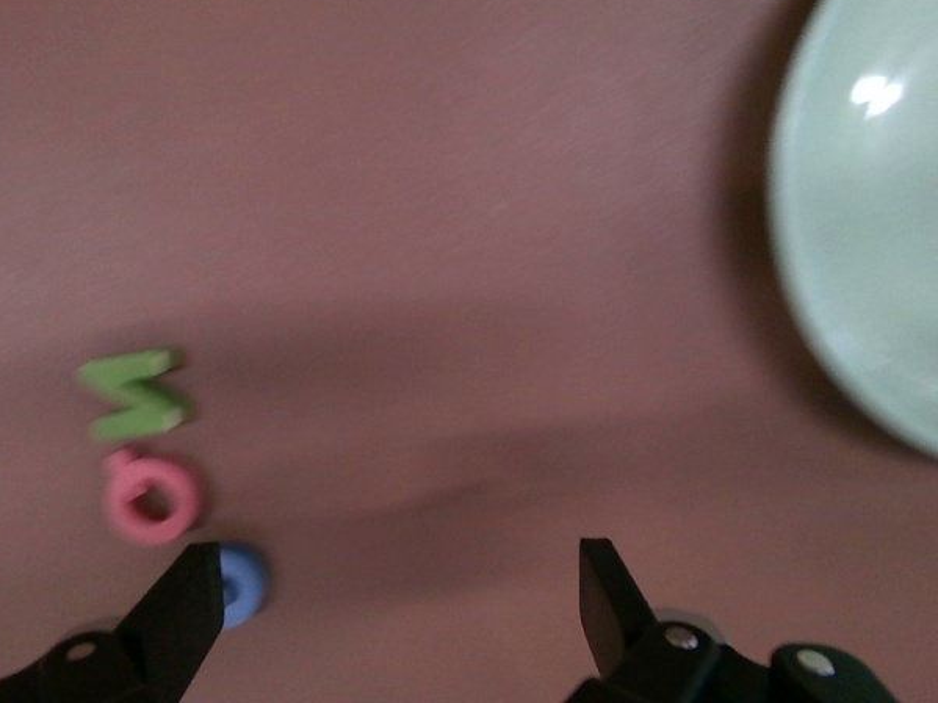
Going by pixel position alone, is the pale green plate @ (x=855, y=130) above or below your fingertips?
In the image, the pale green plate @ (x=855, y=130) is above the fingertips.
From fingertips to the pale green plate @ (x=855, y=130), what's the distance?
Something like 0.194 m.
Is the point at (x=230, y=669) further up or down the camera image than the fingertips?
In the camera image, the point at (x=230, y=669) appears further down.
